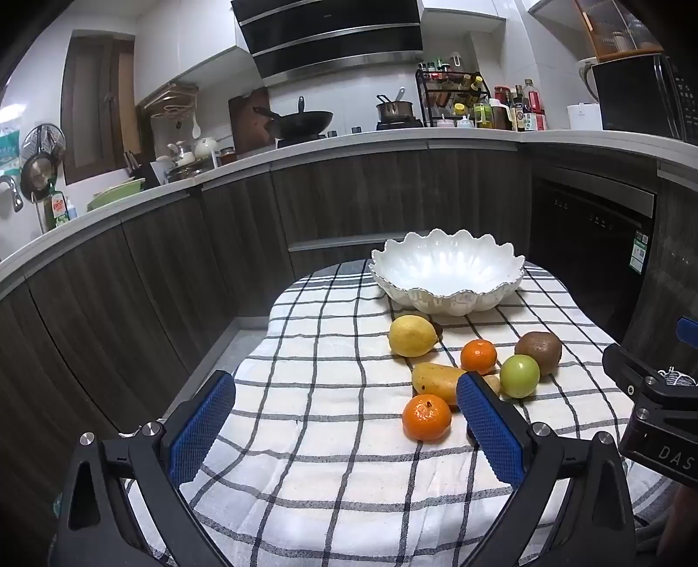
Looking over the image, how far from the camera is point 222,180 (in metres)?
0.957

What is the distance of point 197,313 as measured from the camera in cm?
102.6

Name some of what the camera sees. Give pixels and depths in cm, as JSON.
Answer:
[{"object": "white scalloped bowl", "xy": [447, 273], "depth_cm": 52.8}]

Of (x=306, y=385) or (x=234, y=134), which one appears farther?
(x=234, y=134)

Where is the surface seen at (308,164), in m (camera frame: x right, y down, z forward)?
(-0.140, -0.490, 0.900)

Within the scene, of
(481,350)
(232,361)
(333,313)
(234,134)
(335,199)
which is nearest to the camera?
(481,350)

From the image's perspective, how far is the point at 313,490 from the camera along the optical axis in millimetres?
197

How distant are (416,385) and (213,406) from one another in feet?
0.766

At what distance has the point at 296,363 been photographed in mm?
365

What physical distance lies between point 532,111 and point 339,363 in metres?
1.135

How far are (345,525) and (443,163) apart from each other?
3.296 ft

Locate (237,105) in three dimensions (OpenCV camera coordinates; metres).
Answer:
(-0.655, -1.159, 1.226)

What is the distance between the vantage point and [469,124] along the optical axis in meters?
0.925

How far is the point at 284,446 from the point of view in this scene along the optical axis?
0.245 meters

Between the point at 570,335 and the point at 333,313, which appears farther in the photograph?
the point at 333,313

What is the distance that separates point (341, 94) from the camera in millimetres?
1181

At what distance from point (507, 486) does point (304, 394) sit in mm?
250

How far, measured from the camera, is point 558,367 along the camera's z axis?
26.0 centimetres
